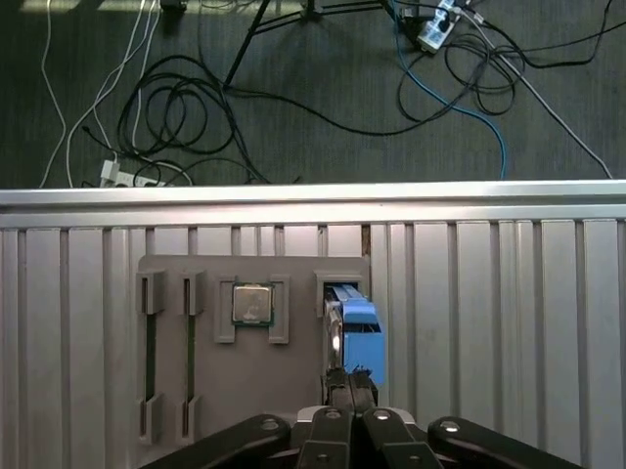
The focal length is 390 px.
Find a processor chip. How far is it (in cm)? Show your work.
Location: (250, 297)
Edge pixels: (252, 284), (252, 324)
Apparent span = 324 - 284 = 40 px
Actual span: about 3.5 cm
Distance = focal length * actual span / apparent span = 390 * 3.5 / 40 = 34.1 cm
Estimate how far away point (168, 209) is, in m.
0.36
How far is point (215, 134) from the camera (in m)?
1.21
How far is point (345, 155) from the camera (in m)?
1.20
